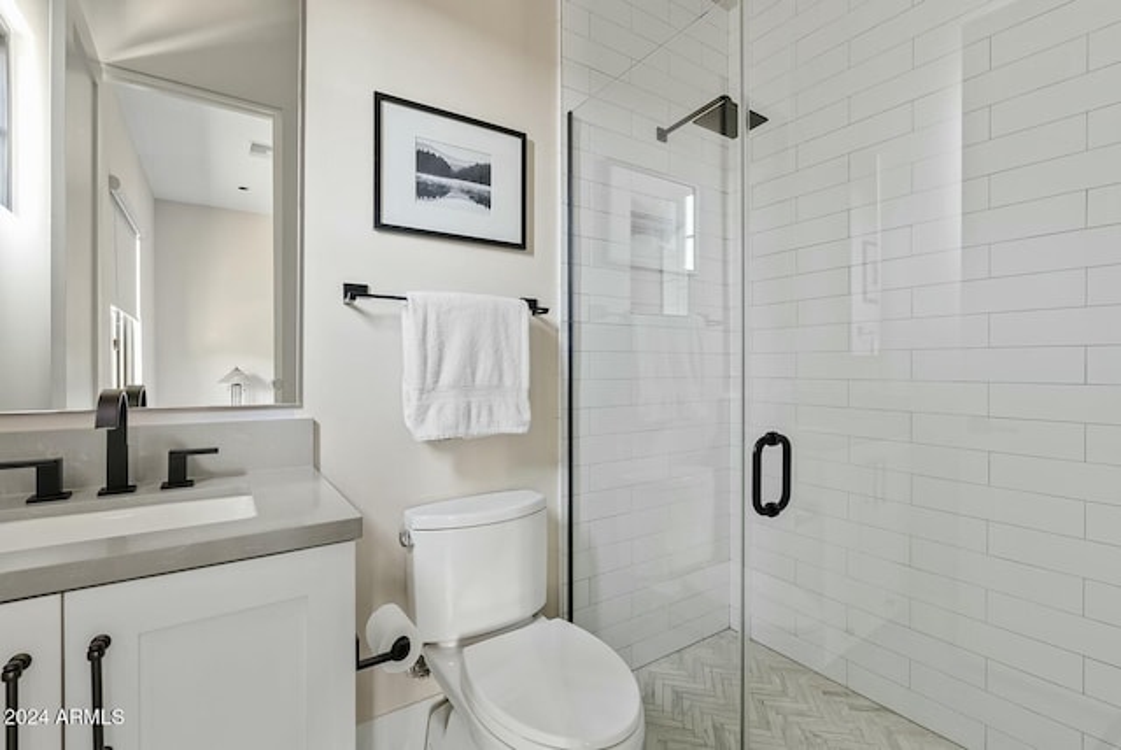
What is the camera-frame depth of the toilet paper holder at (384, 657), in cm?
120.7
